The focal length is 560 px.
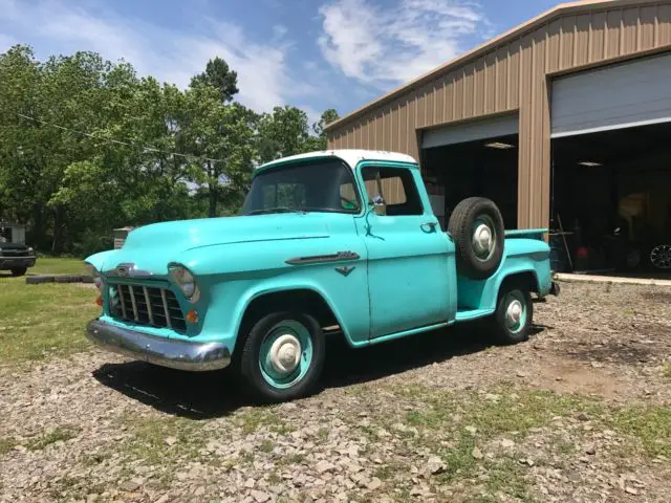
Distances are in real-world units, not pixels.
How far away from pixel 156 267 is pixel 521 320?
442 centimetres

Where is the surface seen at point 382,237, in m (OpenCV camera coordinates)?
(0.42, -0.13, 5.02)

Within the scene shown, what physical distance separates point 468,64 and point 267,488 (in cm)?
1343

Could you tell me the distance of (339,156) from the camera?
16.7 ft

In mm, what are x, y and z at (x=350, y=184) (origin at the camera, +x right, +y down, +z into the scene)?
(137, -599, 4996)

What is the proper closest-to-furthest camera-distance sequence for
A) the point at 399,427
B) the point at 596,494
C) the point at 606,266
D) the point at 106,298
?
the point at 596,494 → the point at 399,427 → the point at 106,298 → the point at 606,266

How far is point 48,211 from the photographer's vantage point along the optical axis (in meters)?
37.0

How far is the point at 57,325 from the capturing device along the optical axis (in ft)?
25.4

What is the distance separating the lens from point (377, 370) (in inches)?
215

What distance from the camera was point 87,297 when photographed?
10.9 meters

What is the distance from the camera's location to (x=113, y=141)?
90.9ft

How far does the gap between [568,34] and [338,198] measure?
9.93 meters

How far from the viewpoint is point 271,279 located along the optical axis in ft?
13.7

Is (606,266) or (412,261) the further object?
(606,266)

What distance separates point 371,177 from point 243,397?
7.46 feet

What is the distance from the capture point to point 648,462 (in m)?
3.35

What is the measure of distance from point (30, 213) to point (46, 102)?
8.86 m

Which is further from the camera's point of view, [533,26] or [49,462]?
[533,26]

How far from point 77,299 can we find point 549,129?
1090cm

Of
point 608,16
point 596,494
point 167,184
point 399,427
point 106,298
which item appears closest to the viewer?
point 596,494

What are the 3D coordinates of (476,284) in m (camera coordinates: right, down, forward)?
(1.51, 0.35, 5.94)

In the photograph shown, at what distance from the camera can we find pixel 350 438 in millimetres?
3682

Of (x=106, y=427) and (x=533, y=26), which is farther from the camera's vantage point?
(x=533, y=26)
